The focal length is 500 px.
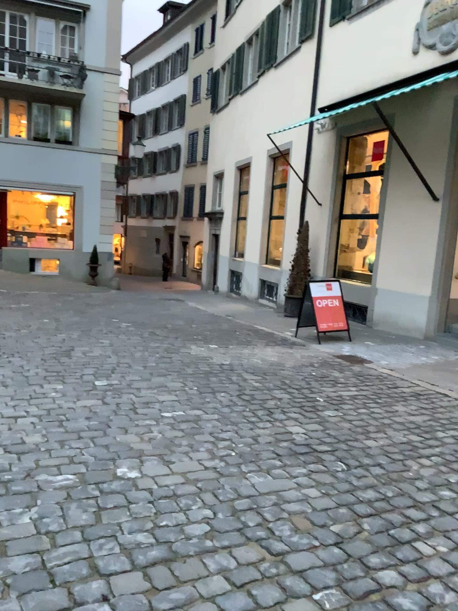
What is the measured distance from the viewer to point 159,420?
12.1ft

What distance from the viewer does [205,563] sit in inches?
80.6

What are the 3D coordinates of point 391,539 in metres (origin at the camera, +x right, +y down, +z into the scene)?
(0.76, 1.12, 2.35)

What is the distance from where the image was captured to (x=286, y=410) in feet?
13.7

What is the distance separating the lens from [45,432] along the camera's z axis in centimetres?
322

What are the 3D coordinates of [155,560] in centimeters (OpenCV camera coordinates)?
(-29, 105, 203)

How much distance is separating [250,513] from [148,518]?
502mm

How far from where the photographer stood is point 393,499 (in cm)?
276

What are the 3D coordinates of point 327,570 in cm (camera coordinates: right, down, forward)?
(41, 112, 209)

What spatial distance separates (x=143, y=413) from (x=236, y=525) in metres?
1.59

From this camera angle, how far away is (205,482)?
276 cm

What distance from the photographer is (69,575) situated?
6.20 feet

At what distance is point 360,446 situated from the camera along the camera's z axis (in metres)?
3.51

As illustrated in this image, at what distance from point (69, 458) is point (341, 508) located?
1519 mm

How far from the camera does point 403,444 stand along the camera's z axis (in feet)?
11.9
